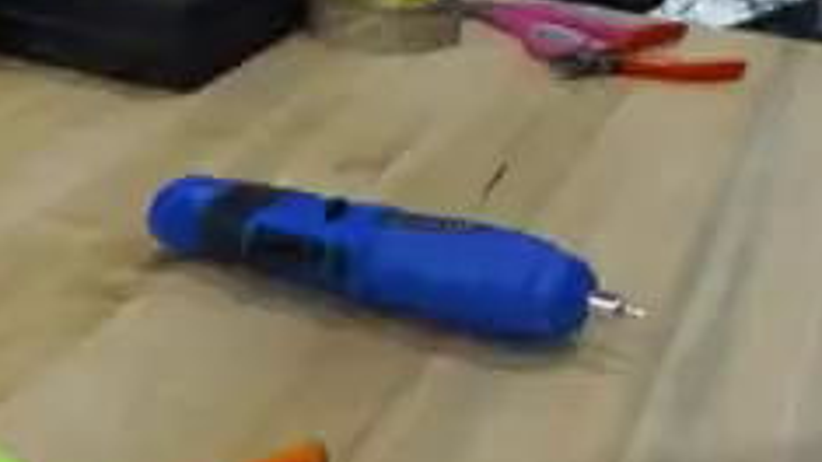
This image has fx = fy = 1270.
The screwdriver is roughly 4.2 centimeters across.
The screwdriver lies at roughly 52.5 centimeters from the camera.
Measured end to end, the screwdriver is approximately 22.9 centimeters.
